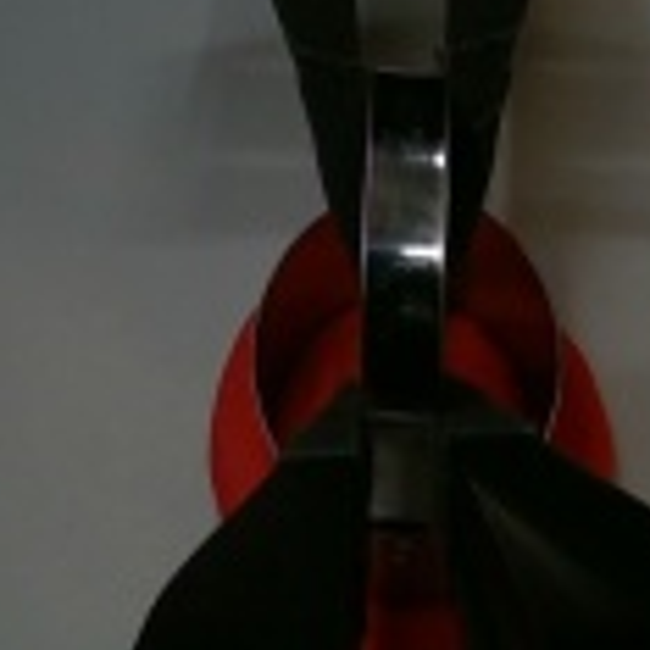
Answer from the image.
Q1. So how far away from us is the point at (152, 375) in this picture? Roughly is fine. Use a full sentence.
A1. The depth of the point at (152, 375) is 17 cm.

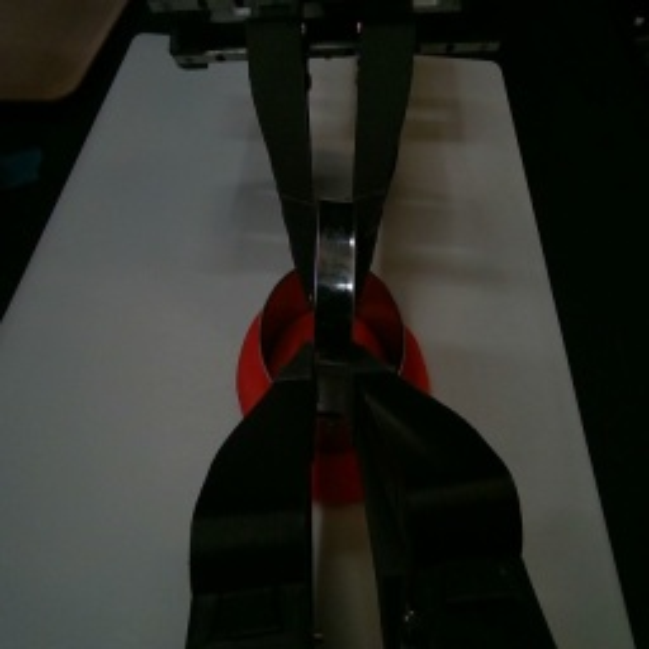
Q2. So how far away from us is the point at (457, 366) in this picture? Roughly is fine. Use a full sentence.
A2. The depth of the point at (457, 366) is 17 cm.

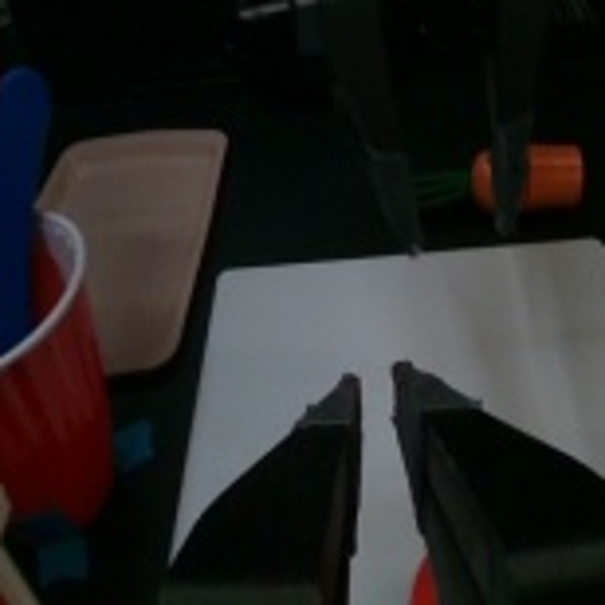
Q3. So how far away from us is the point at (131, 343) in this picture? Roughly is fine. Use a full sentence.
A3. The depth of the point at (131, 343) is 40 cm.

